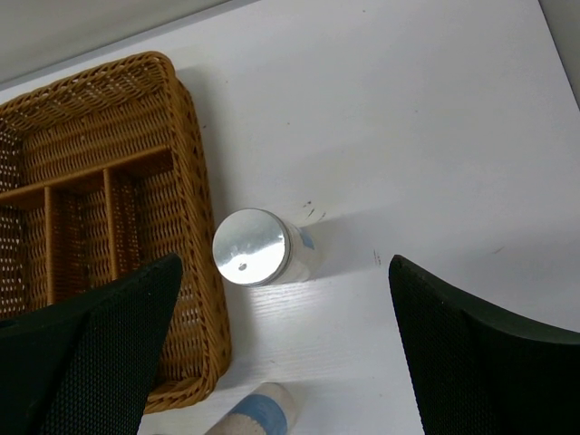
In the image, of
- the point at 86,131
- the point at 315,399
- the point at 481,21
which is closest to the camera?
the point at 315,399

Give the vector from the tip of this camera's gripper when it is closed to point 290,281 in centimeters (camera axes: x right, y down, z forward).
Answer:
(-0.1, 4.2, 17.6)

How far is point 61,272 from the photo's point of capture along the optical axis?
1.360 ft

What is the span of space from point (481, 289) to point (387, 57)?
0.917ft

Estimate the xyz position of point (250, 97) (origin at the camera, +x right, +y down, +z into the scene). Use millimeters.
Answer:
(-60, -148, 448)

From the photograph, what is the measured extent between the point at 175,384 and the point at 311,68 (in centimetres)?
39.7

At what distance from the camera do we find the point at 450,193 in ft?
1.235

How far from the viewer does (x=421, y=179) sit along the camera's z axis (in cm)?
38.5

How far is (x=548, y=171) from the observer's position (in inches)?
14.13

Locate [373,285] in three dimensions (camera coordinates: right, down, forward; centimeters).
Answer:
(8.1, 7.5, 37.8)

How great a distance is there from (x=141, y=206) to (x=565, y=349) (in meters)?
0.464

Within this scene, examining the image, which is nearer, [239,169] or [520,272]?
[520,272]

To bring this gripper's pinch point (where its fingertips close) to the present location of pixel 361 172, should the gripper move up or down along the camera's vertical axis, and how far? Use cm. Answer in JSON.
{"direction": "up", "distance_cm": 6.7}

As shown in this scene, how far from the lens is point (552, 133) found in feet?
1.194

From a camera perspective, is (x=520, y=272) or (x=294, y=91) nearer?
(x=520, y=272)

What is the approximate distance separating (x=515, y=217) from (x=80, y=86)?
530 mm

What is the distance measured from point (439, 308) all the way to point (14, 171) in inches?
23.26

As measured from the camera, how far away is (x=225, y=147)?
44.4cm

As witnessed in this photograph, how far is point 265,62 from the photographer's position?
0.452m

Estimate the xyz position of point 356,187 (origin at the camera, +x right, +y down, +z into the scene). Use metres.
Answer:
(0.066, -0.031, 0.400)

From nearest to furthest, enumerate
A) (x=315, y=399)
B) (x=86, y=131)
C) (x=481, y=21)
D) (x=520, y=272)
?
1. (x=520, y=272)
2. (x=315, y=399)
3. (x=481, y=21)
4. (x=86, y=131)

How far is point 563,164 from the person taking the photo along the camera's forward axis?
0.357 m

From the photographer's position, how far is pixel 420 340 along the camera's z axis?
11.0cm

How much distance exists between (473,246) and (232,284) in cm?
26.5

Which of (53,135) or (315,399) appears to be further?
(53,135)

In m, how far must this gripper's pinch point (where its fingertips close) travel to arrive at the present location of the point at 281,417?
0.248

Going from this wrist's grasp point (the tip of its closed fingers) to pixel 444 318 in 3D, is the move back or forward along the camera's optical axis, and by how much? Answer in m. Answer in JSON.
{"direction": "back", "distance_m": 0.058}
